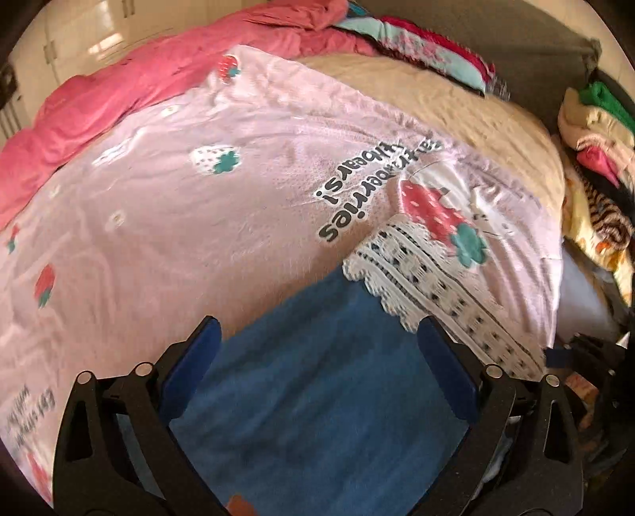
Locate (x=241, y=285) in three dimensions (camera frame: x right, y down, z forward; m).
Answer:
(-0.060, 0.025, 0.185)

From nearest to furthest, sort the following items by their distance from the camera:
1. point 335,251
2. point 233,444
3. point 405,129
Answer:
point 233,444
point 335,251
point 405,129

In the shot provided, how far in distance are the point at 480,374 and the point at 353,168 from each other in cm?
22.5

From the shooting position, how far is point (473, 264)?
17.9cm

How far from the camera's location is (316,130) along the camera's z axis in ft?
0.921

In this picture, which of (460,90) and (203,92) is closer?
(203,92)

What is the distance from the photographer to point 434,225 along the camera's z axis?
20.2cm

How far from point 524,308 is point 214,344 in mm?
246

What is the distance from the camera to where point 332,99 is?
33.4 cm

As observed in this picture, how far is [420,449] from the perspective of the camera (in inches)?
4.25

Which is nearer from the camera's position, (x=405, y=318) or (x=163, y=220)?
(x=405, y=318)

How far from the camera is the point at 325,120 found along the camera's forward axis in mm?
300

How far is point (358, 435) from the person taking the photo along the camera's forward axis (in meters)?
0.115

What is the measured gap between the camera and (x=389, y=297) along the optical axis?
0.160m

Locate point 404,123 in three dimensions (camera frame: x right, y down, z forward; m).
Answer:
(0.131, -0.196, 0.315)

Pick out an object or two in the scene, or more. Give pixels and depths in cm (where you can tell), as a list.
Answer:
- pink blanket (167,206): 22.5 cm
- red quilt (99,95)

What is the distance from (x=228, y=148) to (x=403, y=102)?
0.362 metres

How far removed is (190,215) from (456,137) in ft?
1.333
